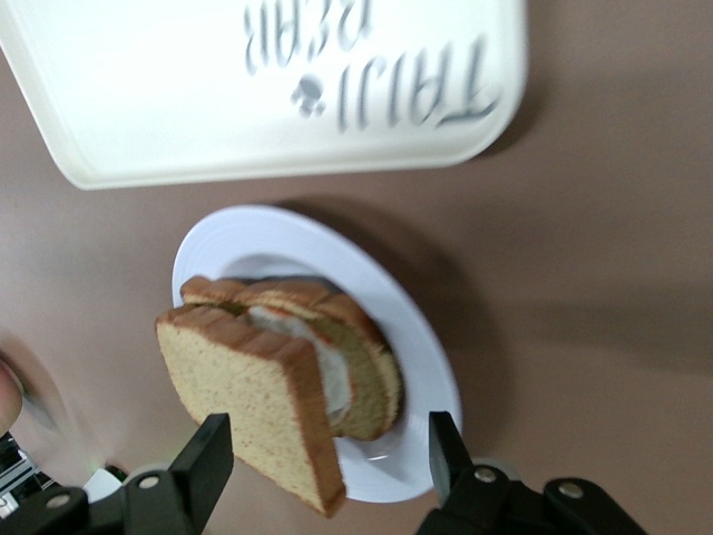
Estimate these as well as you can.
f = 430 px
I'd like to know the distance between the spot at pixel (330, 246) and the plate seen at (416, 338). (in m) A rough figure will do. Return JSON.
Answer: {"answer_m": 0.06}
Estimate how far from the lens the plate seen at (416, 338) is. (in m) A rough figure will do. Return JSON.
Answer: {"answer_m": 0.22}
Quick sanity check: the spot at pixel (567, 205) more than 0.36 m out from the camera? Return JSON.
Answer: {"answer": false}
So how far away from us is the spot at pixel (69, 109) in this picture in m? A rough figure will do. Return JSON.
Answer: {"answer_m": 0.34}
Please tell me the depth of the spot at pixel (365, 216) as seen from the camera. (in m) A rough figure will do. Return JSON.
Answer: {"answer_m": 0.24}
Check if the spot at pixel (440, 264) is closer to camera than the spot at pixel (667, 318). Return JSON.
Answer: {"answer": false}
